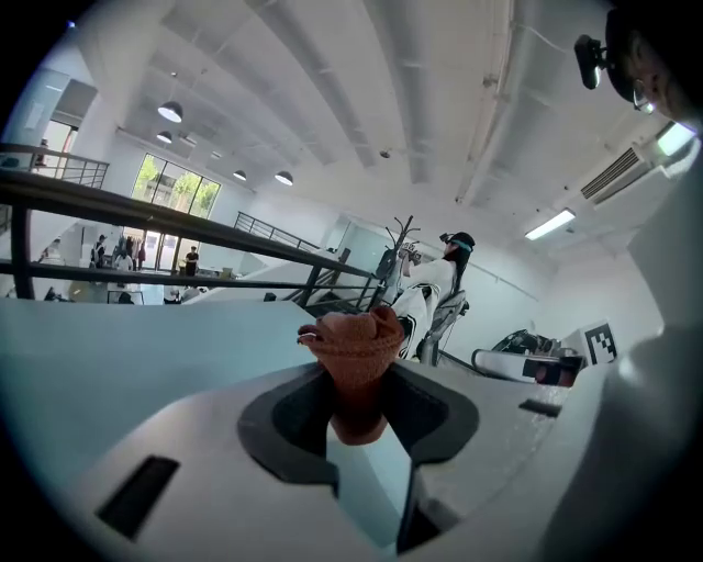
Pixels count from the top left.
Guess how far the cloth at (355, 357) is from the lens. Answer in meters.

Approx. 0.09 m

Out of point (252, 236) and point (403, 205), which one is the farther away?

Point (403, 205)

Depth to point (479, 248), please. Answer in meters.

Approx. 3.28 m

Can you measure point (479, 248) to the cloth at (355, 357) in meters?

Approx. 4.40 m

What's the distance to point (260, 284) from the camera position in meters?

Approx. 0.81 m

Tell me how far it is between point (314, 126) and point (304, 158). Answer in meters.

Approx. 1.76 m

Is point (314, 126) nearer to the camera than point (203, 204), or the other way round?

Point (314, 126)

